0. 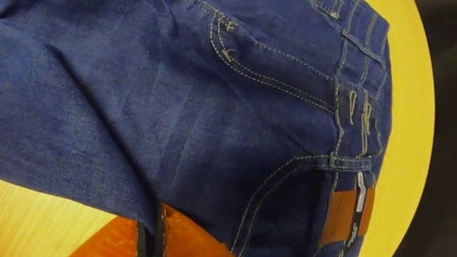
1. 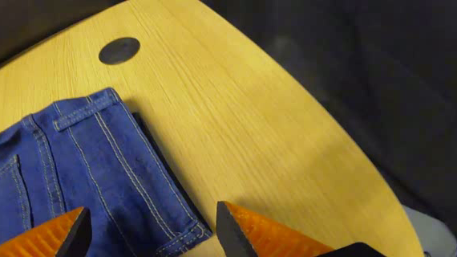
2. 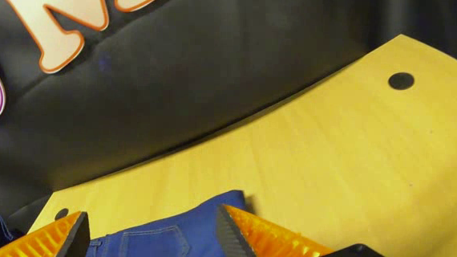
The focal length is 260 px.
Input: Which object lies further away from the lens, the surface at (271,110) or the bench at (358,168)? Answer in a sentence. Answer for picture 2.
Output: The surface at (271,110) is the more distant one.
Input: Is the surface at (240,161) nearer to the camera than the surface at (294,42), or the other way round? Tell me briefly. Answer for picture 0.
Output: The surface at (240,161), I think.
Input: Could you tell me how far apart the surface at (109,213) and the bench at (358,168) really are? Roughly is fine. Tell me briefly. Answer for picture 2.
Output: Approximately 51 centimeters.
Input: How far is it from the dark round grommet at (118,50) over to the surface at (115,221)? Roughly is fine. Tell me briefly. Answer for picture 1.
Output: Around 24 centimeters, point to point.
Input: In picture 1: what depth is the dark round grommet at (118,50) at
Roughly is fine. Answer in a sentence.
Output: The depth is 29 centimeters.
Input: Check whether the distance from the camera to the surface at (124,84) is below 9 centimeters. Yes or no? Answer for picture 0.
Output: No
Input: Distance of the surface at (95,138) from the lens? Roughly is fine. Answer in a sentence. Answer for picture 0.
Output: It's 13 centimeters away.
